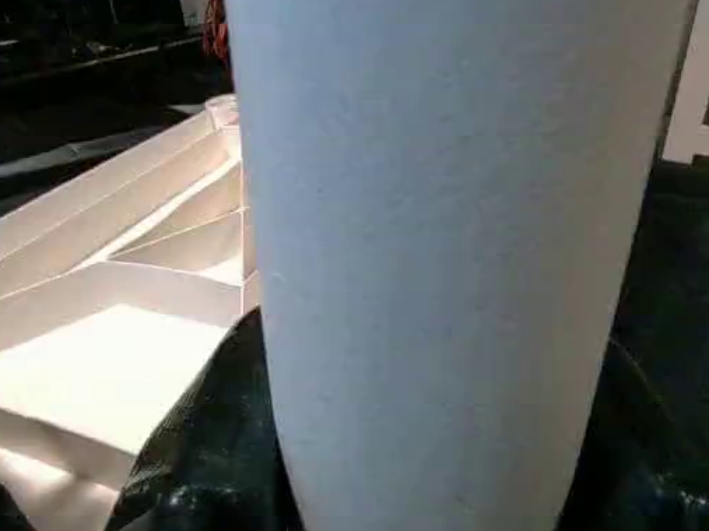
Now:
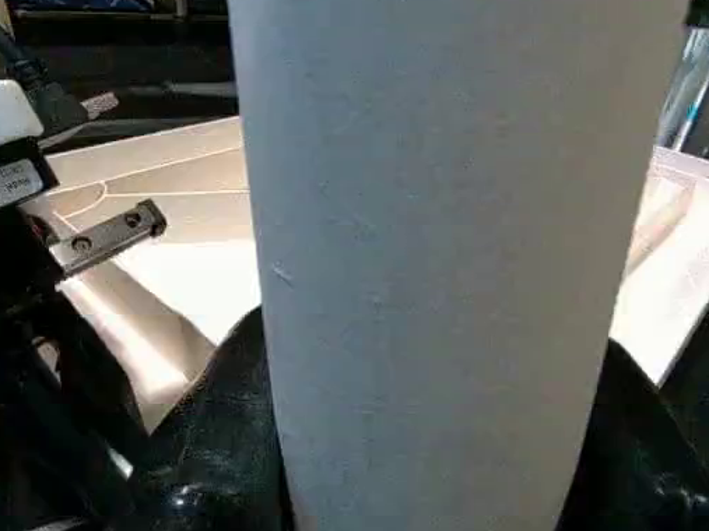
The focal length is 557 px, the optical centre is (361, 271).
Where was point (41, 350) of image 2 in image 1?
out of view
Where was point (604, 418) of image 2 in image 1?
on the gripper
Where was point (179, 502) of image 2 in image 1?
on the gripper
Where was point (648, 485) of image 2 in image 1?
on the gripper
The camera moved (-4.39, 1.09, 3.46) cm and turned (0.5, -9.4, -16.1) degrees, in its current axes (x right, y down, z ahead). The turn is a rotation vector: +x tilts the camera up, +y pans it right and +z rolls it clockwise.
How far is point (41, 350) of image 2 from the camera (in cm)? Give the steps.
Same point in image 1: out of view, so can't triangulate
Estimated depth ≈ 19.5 cm
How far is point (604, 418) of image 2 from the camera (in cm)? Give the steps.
Same point in image 1: it moves with the camera, so can't triangulate
Estimated depth ≈ 7.2 cm
